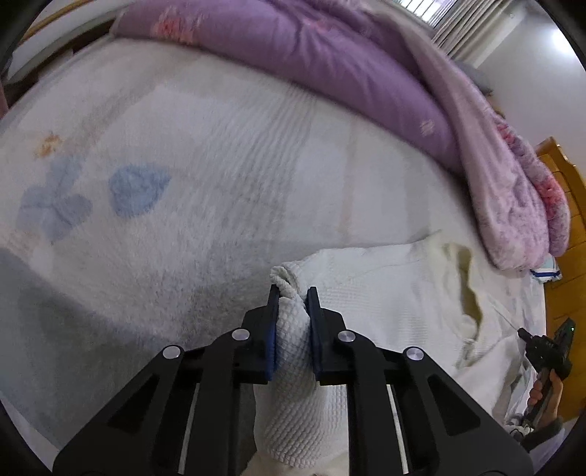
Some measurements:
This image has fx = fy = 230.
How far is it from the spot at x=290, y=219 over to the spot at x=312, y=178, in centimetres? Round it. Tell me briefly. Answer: 6cm
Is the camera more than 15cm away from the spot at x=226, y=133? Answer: Yes.
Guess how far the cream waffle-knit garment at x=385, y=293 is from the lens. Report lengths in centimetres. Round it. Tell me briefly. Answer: 18cm or so.
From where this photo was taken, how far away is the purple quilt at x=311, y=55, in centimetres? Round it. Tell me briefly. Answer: 25cm.
